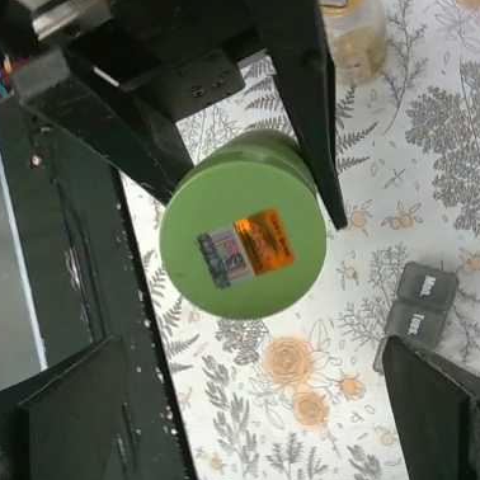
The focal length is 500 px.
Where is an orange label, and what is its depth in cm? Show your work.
Location: (262, 235)
Endpoints: (254, 215), (275, 268)
Size in pixels = sqrt((275 - 254)**2 + (268 - 215)**2) = 57 px
Physical size ~ 1.7 cm
Depth = focal length * physical size / size in pixels = 500 * 1.7 / 57 = 14.9 cm
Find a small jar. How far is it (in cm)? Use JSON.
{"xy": [352, 8], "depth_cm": 30.8}
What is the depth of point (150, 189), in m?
0.201
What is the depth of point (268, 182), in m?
0.140
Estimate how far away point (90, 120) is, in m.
0.170
